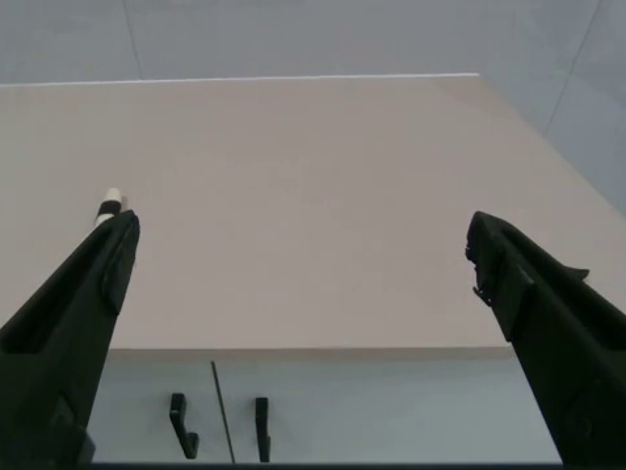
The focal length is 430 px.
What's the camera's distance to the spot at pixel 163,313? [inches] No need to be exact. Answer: Approximately 14 in.
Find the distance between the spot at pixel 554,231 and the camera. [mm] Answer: Estimated at 472 mm.
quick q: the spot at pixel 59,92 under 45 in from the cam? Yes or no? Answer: Yes
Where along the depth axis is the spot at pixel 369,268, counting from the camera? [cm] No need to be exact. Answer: 41 cm.
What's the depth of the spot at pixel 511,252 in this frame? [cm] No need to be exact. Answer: I'd say 11 cm.
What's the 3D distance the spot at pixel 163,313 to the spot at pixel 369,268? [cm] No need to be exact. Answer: Somewhere around 19 cm.
